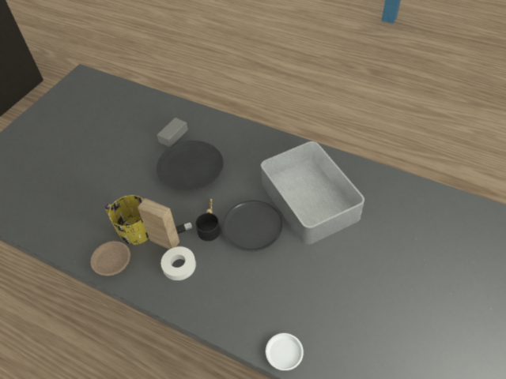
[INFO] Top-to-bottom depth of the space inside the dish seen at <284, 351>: 0.008 m
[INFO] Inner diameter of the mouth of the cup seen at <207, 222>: 0.049 m
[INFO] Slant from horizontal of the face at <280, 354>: 0°
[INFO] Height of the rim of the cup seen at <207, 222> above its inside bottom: 0.031 m
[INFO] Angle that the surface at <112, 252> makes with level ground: 0°
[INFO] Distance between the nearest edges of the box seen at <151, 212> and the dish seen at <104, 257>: 0.049 m
